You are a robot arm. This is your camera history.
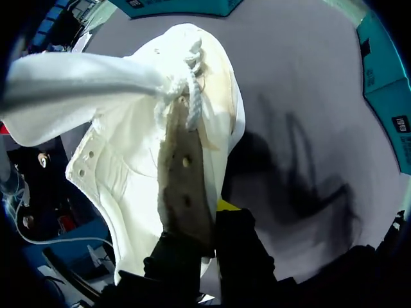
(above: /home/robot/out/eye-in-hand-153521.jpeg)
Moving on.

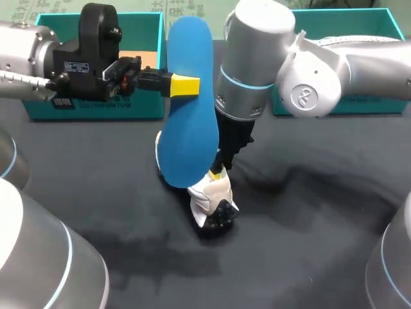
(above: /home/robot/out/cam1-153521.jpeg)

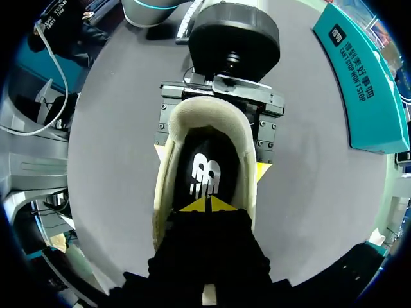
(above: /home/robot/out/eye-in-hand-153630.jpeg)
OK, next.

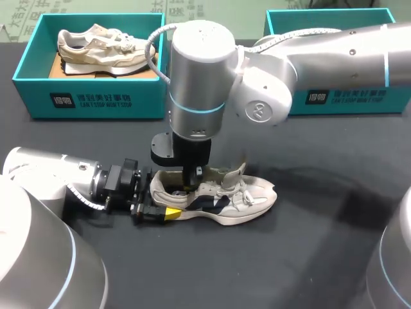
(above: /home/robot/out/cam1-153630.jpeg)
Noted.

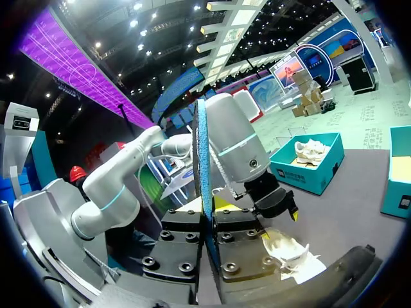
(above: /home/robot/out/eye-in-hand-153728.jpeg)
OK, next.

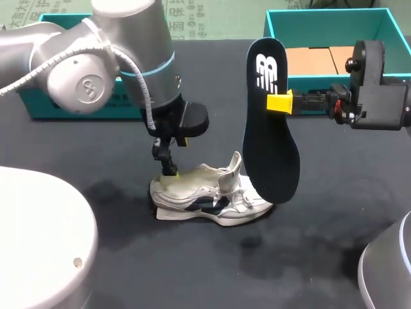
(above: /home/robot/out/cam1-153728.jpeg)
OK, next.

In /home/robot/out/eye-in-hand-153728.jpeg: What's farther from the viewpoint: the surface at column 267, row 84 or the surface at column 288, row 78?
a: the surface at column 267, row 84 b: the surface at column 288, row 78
a: the surface at column 267, row 84
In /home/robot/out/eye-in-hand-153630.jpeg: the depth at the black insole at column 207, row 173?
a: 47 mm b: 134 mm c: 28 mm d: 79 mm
b: 134 mm
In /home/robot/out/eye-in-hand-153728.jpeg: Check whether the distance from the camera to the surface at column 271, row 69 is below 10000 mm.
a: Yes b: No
a: Yes
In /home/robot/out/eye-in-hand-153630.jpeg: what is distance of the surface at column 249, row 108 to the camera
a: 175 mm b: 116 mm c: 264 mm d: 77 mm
a: 175 mm
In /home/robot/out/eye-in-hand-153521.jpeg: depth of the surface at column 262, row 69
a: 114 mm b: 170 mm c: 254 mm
b: 170 mm
